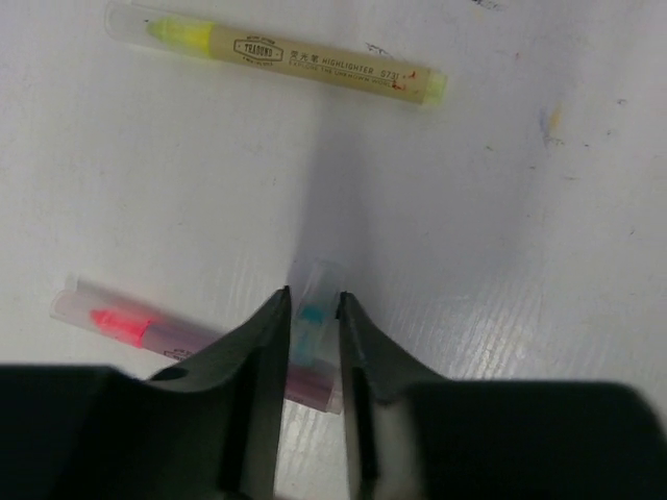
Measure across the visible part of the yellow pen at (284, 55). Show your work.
Physical span ≈ 12.5 cm
Edges: (105, 17), (443, 90)
Apparent span = sqrt((443 - 105)^2 + (90 - 17)^2) = 346 px
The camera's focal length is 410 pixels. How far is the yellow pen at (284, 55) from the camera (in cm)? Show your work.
Distance = focal length * physical span / apparent span = 410 * 12.5 / 346 = 14.8 cm
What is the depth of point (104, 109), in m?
0.153
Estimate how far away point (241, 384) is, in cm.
8.2
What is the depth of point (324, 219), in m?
0.148
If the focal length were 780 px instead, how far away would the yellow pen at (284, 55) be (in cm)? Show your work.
Distance = focal length * physical span / apparent span = 780 * 12.5 / 346 = 28.2 cm
